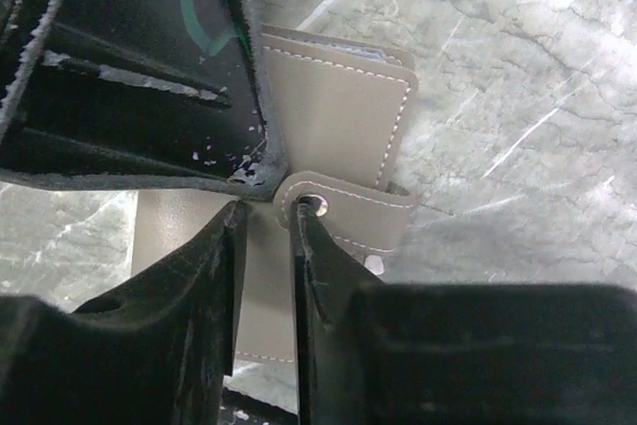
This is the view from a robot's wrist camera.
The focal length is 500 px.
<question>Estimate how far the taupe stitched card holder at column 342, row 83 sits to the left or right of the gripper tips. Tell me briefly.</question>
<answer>About 2.2 centimetres right.</answer>
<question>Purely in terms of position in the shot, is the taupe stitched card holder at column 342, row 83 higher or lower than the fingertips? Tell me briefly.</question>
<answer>In the shot, the taupe stitched card holder at column 342, row 83 appears higher than the fingertips.</answer>
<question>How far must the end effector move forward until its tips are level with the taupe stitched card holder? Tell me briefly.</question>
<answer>Estimated 2.5 centimetres.</answer>
